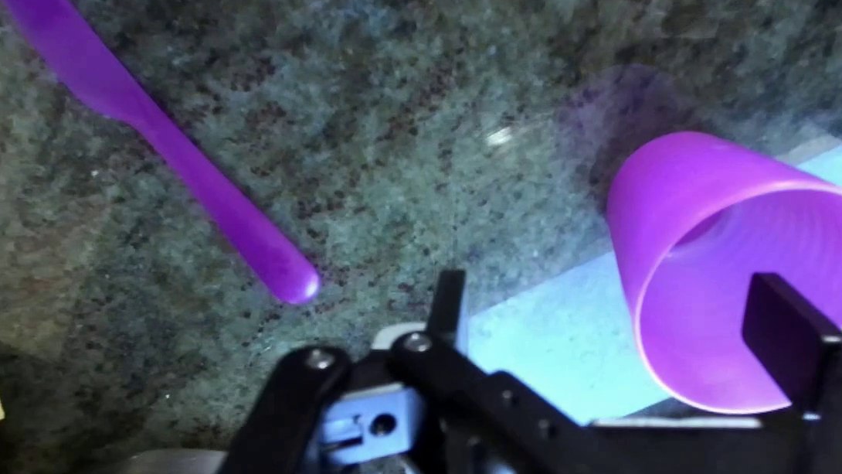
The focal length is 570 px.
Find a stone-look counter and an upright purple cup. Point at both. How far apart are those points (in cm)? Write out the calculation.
Stone-look counter: pixel (432, 111), depth ≈ 21.4 cm
Upright purple cup: pixel (672, 204), depth ≈ 16.4 cm
Gap in the image plane ≈ 8.4 cm
Depth gap = 21.4 − 16.4 = 5.0 cm
Total distance = √(gap in the image plane² + depth gap²) = √(8.4² + 5.0²) = 9.8 cm
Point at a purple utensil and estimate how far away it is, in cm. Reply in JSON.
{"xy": [194, 170], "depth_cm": 21.7}
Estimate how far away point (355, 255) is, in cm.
24.0
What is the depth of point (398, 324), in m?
0.256
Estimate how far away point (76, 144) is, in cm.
21.3
